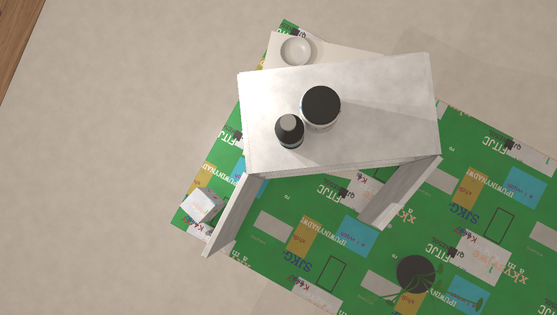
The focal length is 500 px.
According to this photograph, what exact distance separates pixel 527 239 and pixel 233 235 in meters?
0.91

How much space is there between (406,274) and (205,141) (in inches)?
54.47

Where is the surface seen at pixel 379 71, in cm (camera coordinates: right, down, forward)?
(23.2, -19.9, 115.1)

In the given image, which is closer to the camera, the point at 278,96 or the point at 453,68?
the point at 278,96

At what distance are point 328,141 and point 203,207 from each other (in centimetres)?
45.1

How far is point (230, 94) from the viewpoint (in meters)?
2.56

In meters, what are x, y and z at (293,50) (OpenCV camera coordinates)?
(0.048, -0.348, 1.621)

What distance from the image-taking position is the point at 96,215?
2.54 metres

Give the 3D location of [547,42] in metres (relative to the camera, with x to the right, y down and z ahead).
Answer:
(1.342, -0.572, 2.496)

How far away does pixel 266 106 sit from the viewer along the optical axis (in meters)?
1.16

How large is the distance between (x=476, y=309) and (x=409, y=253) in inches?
15.47

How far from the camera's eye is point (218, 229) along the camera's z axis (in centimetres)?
114.3

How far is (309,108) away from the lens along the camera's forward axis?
101.7 centimetres

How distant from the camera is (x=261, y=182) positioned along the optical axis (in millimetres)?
1564

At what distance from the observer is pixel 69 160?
8.439ft

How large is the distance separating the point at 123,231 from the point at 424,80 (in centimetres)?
186.5

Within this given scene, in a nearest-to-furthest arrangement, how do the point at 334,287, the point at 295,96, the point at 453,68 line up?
the point at 295,96
the point at 334,287
the point at 453,68

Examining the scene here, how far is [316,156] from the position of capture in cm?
114.4

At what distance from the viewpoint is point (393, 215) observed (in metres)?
1.13

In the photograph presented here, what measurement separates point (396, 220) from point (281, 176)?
0.39 metres

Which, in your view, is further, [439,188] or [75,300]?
[75,300]

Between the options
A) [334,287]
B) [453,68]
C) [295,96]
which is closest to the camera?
[295,96]

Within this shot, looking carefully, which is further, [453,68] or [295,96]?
[453,68]
